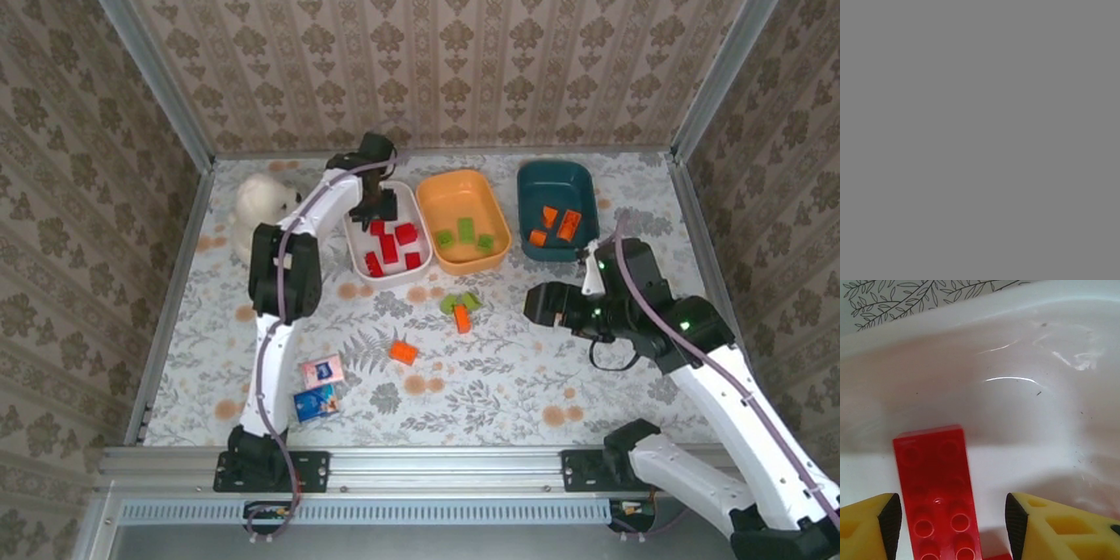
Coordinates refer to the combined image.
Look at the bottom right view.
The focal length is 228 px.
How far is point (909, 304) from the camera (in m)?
0.113
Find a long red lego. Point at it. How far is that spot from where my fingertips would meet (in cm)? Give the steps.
Where the fingertips would meet: pixel (953, 503), depth ~ 9.4 cm
Long red lego: pixel (935, 496), depth ~ 10.0 cm
Ahead = object depth - fingertip depth = 10.0 - 9.4 = 0.6 cm
Right of the fingertips ~ -0.7 cm
Down from the fingertips ~ -0.1 cm
Straight-line distance = sqrt(ahead**2 + right**2 + down**2) = sqrt(0.6**2 + (-0.7)**2 + (-0.1)**2) = 0.9 cm
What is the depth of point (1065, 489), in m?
0.120
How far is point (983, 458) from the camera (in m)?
0.117
